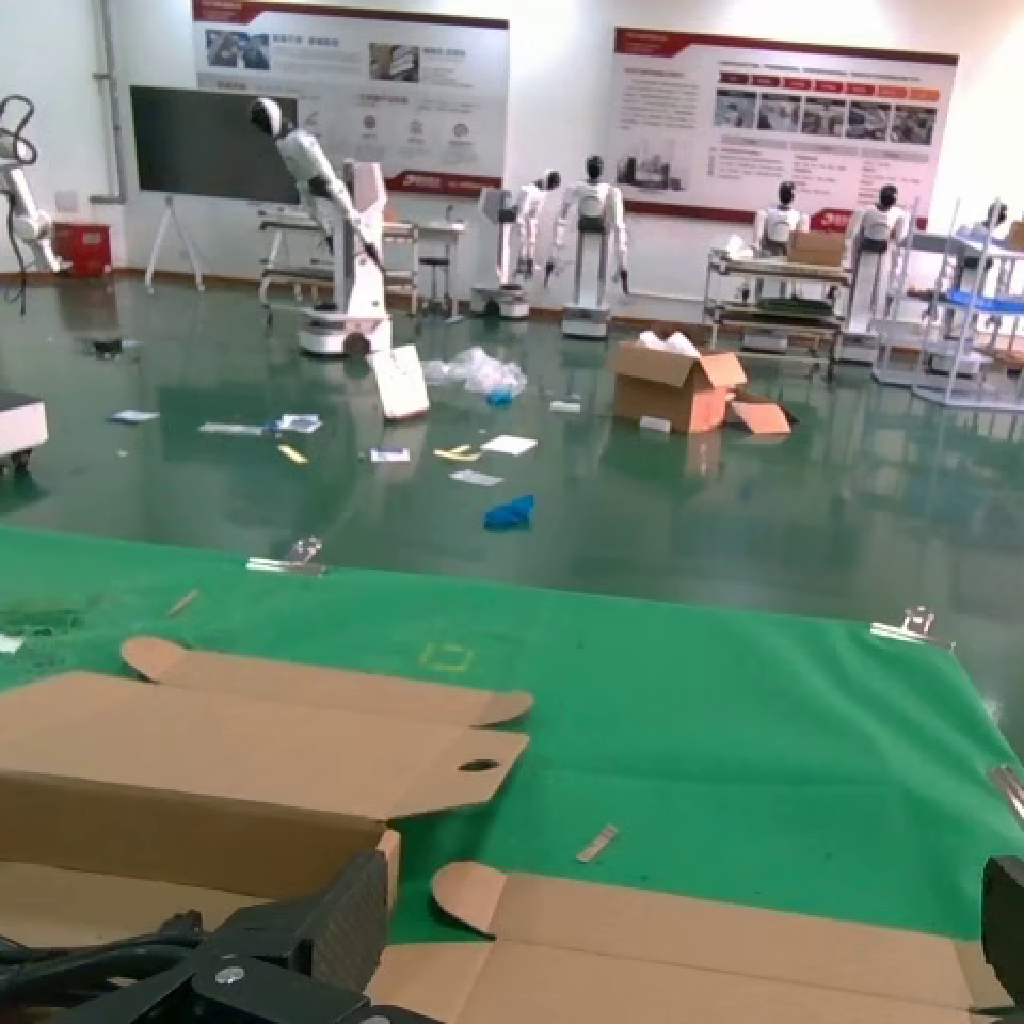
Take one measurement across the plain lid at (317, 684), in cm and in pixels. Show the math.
Physical size ≈ 30.0 cm
Edges: (123, 655), (522, 715)
Size in the image = √((522 − 123)² + (715 − 655)²) = 403 px
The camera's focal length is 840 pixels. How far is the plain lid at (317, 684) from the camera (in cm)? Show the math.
Distance from the camera = focal length × physical size ÷ size in the image = 840 × 30.0 ÷ 403 = 62.5 cm
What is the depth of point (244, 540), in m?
2.721
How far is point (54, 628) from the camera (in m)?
0.654
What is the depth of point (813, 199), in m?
5.947
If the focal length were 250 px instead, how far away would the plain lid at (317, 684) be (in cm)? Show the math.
Distance from the camera = focal length × physical size ÷ size in the image = 250 × 30.0 ÷ 403 = 18.6 cm
